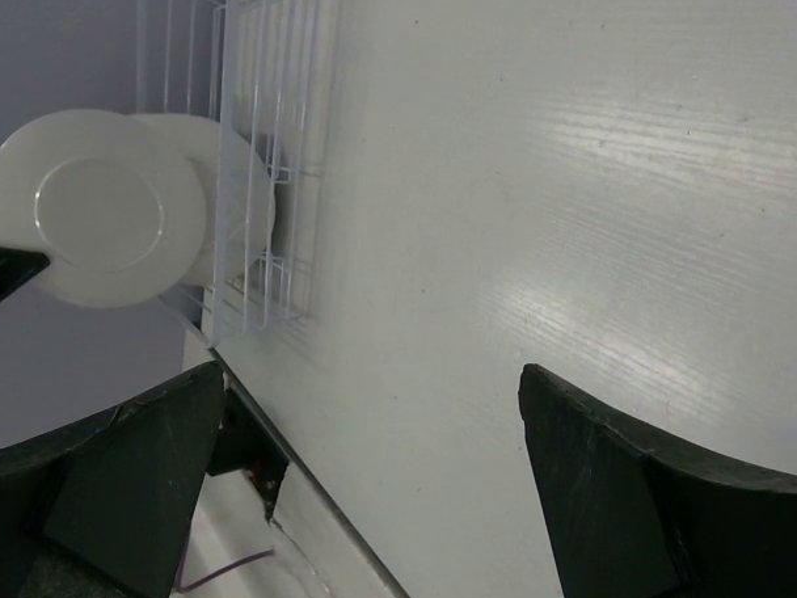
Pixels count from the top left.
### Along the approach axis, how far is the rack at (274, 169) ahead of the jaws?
38.4cm.

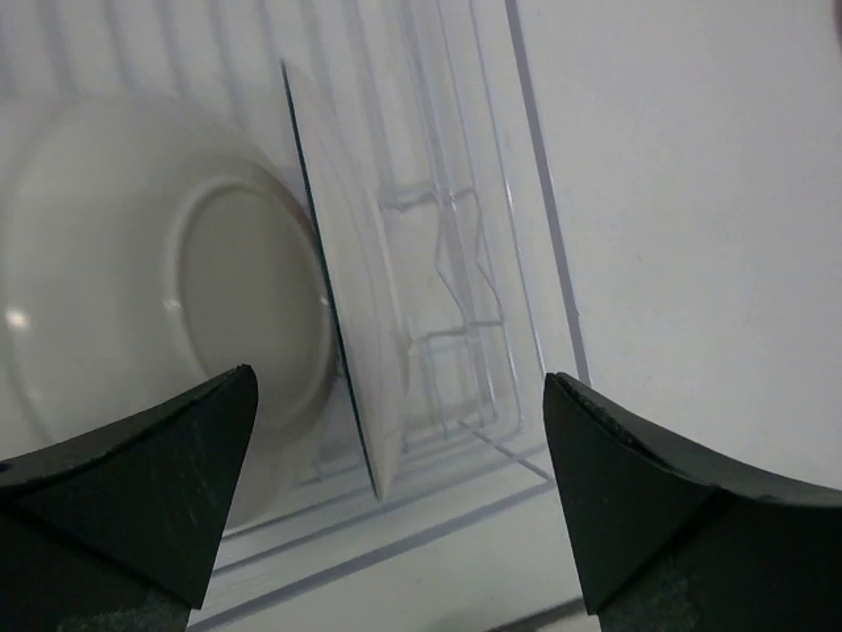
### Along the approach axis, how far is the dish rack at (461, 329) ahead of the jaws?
16.1cm.

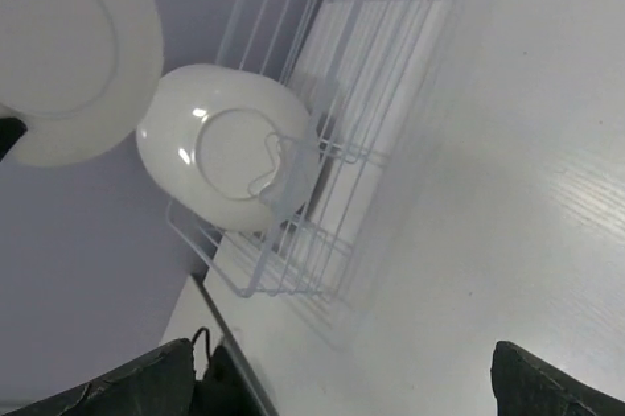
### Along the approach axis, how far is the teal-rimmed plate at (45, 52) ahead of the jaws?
29.1cm.

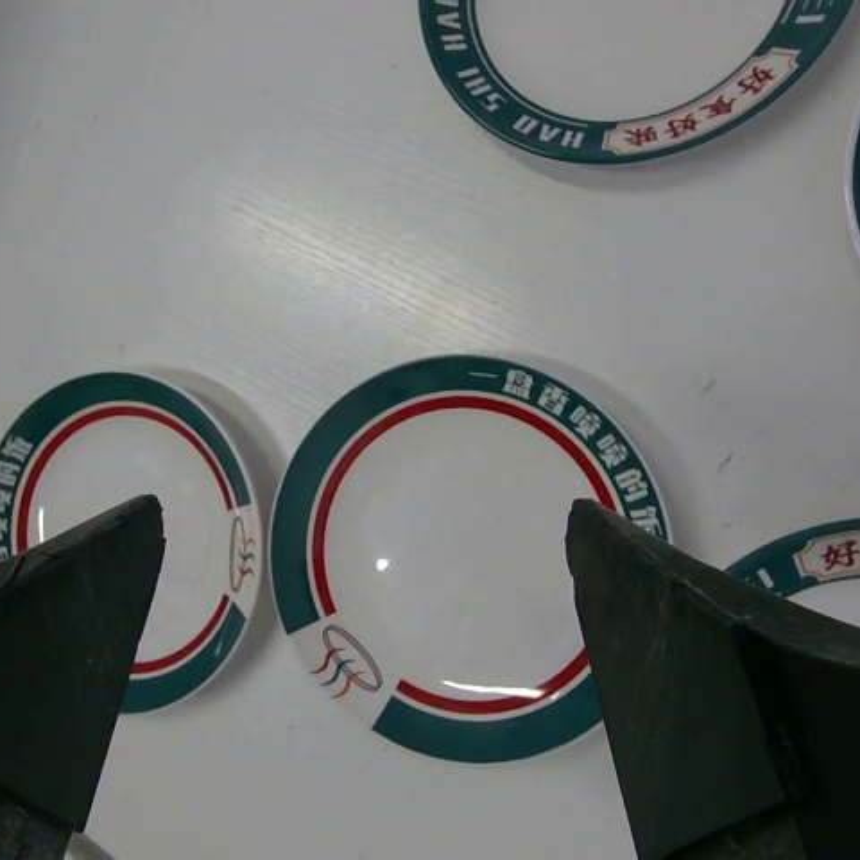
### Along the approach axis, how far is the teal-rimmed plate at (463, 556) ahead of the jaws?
9.6cm.

